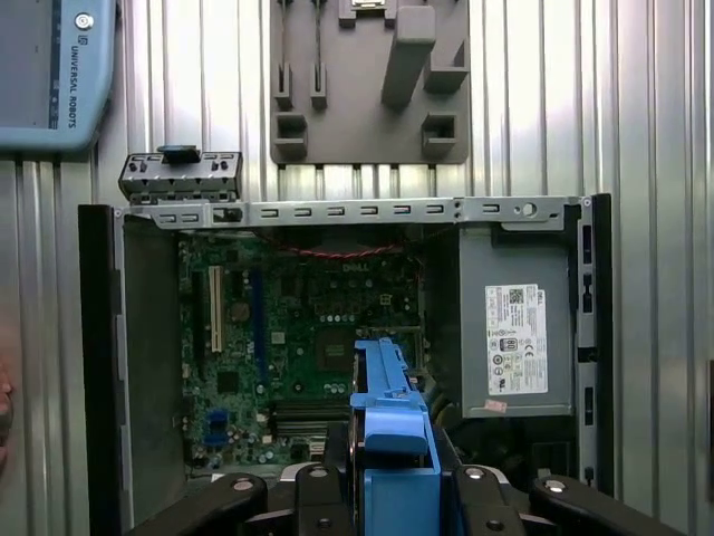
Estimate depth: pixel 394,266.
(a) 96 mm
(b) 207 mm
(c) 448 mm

(c) 448 mm

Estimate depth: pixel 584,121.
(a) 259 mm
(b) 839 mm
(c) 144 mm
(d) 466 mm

(d) 466 mm

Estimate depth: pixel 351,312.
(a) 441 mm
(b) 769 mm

(a) 441 mm

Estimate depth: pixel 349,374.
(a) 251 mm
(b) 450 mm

(b) 450 mm

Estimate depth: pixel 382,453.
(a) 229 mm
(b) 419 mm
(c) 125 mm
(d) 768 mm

(c) 125 mm

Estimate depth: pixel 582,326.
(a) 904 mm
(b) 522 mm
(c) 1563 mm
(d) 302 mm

(d) 302 mm

